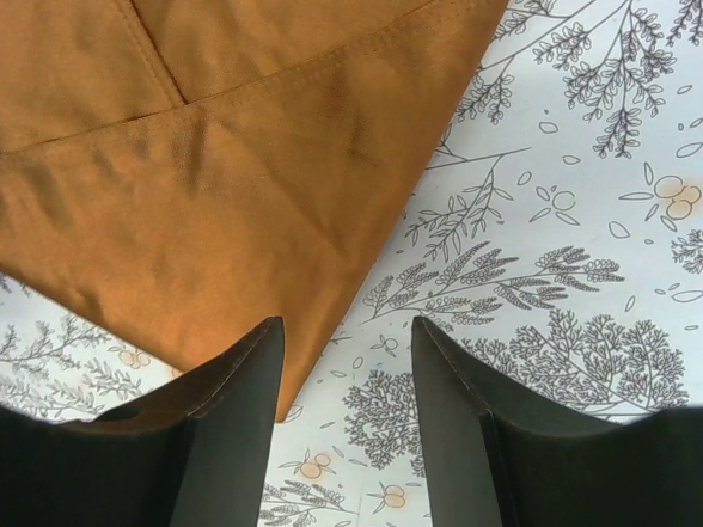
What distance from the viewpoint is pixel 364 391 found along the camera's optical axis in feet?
0.76

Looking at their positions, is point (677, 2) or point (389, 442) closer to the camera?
point (677, 2)

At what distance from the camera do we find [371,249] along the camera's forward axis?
0.20m

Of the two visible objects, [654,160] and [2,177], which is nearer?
[654,160]

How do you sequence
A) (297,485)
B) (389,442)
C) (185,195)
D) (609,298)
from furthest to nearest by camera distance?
(297,485), (389,442), (185,195), (609,298)

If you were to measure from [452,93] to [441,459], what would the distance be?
0.435 feet

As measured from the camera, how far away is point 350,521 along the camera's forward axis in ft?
0.85

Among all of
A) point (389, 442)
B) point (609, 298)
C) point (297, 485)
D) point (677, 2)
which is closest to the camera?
point (677, 2)

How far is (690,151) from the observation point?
17.0cm

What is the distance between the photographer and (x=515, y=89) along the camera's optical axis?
177 mm

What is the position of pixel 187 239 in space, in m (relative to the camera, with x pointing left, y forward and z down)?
(0.077, 0.219, -0.011)

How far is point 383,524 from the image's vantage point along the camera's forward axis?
256 millimetres

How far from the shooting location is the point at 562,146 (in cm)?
17.9

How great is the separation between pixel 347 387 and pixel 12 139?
194 mm

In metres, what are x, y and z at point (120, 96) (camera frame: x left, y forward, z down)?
(0.102, 0.206, -0.074)

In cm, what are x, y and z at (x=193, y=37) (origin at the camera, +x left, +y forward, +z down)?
(6.6, 19.6, -9.5)

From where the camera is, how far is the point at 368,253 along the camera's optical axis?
20.5cm

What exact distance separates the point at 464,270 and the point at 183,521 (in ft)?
0.52

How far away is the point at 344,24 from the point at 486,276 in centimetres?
11.7

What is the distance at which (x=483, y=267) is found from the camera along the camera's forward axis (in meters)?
0.20

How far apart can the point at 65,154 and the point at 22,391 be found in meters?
0.17

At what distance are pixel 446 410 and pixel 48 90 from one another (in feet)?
0.72

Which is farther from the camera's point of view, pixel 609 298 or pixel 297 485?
pixel 297 485
